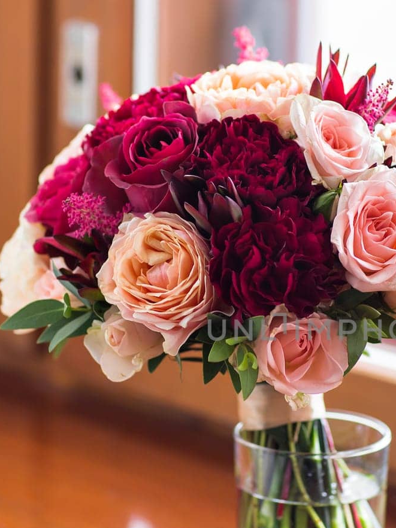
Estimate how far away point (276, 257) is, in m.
1.20
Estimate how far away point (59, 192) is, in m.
1.28
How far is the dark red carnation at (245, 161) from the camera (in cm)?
121.3
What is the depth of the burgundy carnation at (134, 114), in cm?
126.1
